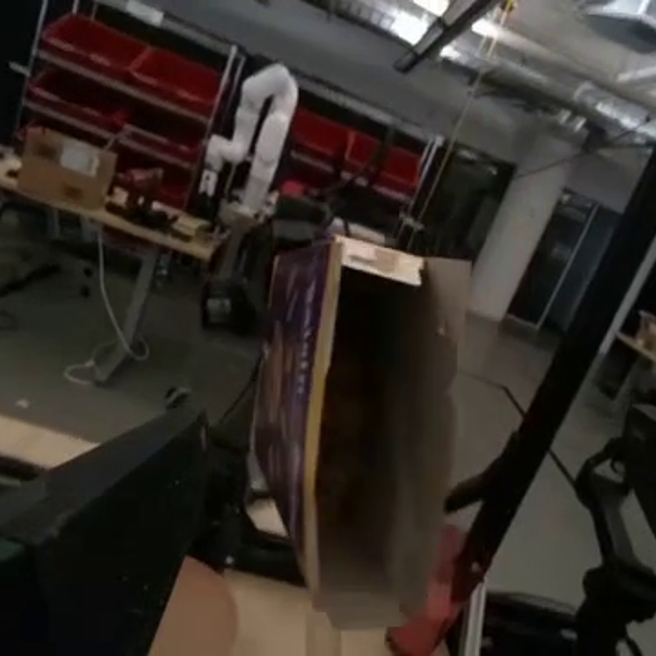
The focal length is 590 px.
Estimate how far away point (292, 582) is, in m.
0.770
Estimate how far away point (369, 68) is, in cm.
476.0
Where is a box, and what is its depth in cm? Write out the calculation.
Location: (68, 170)
Endpoints: (56, 200), (74, 139)
Apparent size = √((74 − 56)² + (200 − 139)²) = 64 px
Physical size ≈ 26.2 cm
Distance from the camera = focal length × physical size / apparent size = 590 × 26.2 / 64 = 241.5 cm
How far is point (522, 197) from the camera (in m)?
5.398
